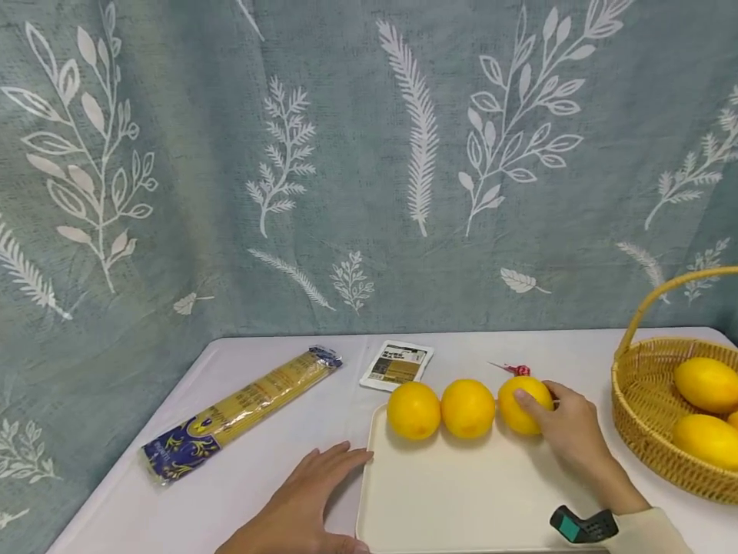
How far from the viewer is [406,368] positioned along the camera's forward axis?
2.125 ft

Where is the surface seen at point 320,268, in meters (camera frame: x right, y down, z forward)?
(-0.080, -0.017, 0.676)

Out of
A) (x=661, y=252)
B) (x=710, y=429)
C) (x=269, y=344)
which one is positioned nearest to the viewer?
(x=710, y=429)

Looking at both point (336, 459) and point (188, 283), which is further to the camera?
point (188, 283)

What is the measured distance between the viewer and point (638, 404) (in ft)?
1.711

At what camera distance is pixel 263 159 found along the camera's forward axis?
0.580 metres

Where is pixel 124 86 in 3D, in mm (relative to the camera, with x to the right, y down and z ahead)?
(-291, -256, 509)

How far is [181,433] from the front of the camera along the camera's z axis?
0.570 m

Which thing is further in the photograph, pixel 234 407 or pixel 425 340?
pixel 425 340

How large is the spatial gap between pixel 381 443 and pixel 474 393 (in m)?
0.152

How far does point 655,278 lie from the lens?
23.80 inches

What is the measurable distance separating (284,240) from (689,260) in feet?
2.265

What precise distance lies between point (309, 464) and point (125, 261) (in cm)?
38.1

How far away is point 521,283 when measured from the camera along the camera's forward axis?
64.9 centimetres

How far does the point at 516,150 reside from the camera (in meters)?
0.522

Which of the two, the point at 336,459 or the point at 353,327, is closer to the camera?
the point at 336,459

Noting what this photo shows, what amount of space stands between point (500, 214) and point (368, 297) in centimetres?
28.3

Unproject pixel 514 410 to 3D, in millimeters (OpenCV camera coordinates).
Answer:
(194, 198, 486)

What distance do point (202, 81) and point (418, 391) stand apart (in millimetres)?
548

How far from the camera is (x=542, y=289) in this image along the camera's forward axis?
0.647 meters

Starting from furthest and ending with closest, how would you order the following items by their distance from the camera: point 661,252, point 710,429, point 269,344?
point 269,344
point 661,252
point 710,429

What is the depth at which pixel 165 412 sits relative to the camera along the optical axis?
0.643m

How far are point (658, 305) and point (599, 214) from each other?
263 millimetres
